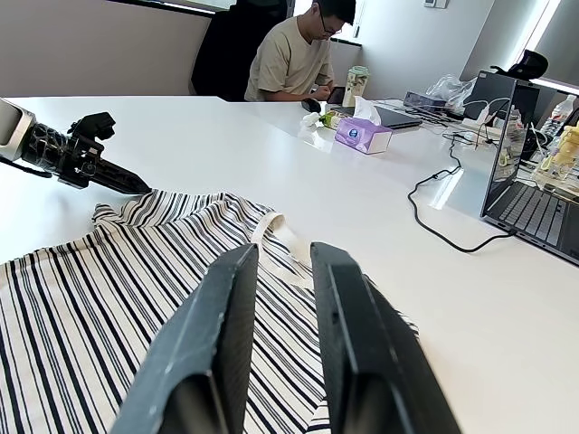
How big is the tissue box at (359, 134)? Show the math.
Actual size ≈ 14.8 cm
Edges: (338, 126), (387, 145)
Size in the image = √((387 - 338)² + (145 - 126)²) = 53 px
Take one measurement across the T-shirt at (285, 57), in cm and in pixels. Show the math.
Actual size ≈ 41.8 cm
Edges: (252, 63), (329, 50)
Size in the image = √((329 - 252)² + (63 - 50)²) = 78 px
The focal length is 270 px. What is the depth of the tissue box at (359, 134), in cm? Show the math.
Depth = focal length × actual size / size in the image = 270 × 14.8 / 53 = 75.4 cm
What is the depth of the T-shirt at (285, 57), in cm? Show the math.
Depth = focal length × actual size / size in the image = 270 × 41.8 / 78 = 144.7 cm
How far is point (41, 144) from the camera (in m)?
0.29
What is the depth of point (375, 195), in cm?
55.8
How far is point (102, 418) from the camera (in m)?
0.19
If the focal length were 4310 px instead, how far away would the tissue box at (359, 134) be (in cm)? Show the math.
Depth = focal length × actual size / size in the image = 4310 × 14.8 / 53 = 1203.5 cm
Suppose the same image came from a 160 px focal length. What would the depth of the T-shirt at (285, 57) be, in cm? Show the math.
Depth = focal length × actual size / size in the image = 160 × 41.8 / 78 = 85.7 cm
